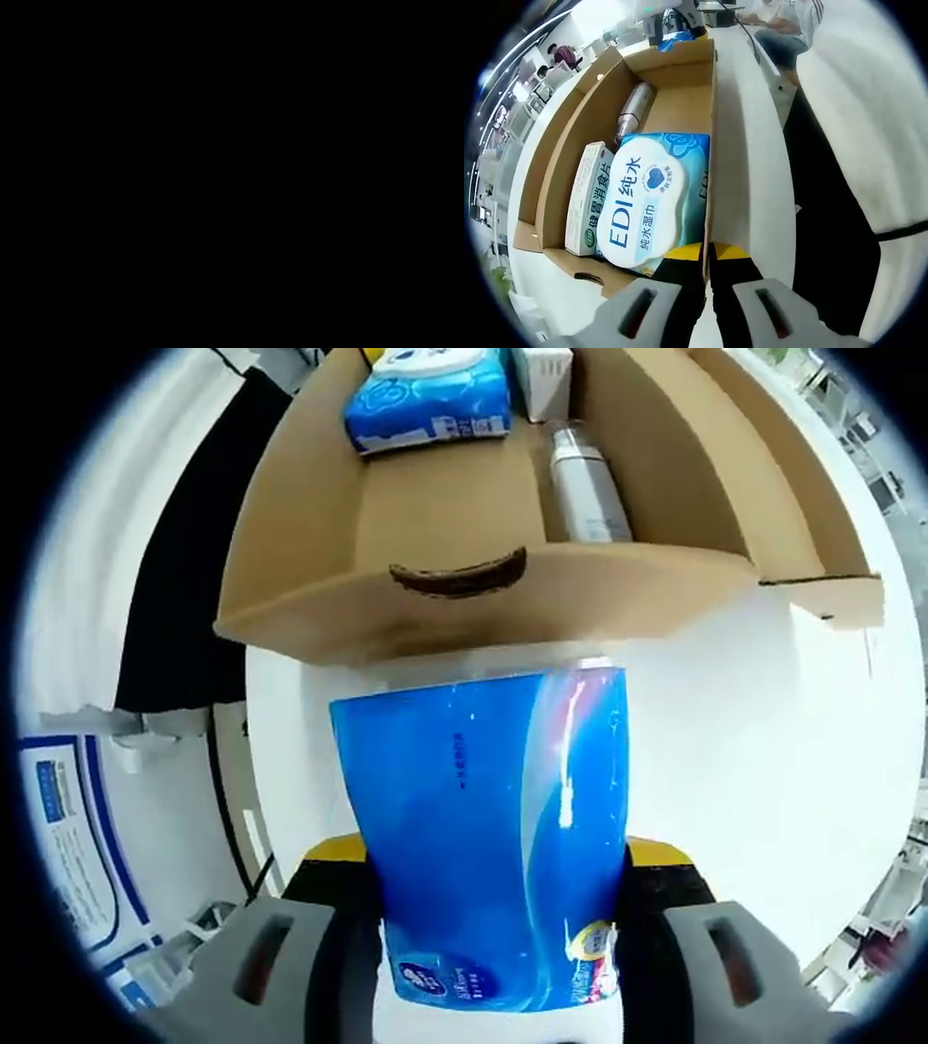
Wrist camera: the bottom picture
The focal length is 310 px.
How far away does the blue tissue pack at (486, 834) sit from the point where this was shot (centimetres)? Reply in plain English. From the lens, the blue tissue pack at (486, 834) is about 7.3 cm away.
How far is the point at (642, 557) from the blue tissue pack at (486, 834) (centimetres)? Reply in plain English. The actual distance between the point at (642, 557) and the blue tissue pack at (486, 834) is close to 7.4 cm.
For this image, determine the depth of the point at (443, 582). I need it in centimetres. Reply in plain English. The scene depth at the point at (443, 582) is 6.4 cm.
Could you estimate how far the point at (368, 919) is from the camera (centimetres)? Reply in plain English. The camera is separated from the point at (368, 919) by 6.5 cm.
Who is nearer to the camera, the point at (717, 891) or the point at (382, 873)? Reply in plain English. For the point at (717, 891) versus the point at (382, 873), closer to the camera is the point at (382, 873).
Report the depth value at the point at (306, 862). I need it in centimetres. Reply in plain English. The distance from the camera to the point at (306, 862) is 7.4 cm.
